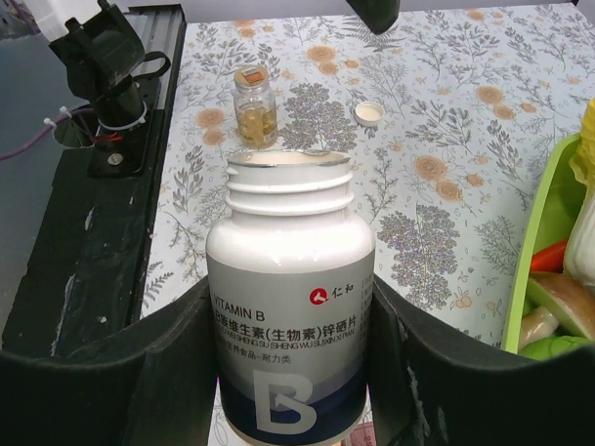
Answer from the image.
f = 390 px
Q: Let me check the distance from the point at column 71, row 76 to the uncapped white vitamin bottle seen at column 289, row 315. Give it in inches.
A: approx. 18.3 inches
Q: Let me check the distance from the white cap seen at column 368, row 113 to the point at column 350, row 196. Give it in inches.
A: approx. 18.2 inches
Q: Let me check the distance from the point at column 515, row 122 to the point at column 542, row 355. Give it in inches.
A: approx. 14.1 inches
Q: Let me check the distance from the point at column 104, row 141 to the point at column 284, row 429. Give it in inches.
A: approx. 19.7 inches
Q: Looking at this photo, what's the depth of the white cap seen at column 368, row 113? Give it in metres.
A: approx. 0.536 metres
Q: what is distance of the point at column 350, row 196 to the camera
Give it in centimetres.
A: approx. 10.5 centimetres
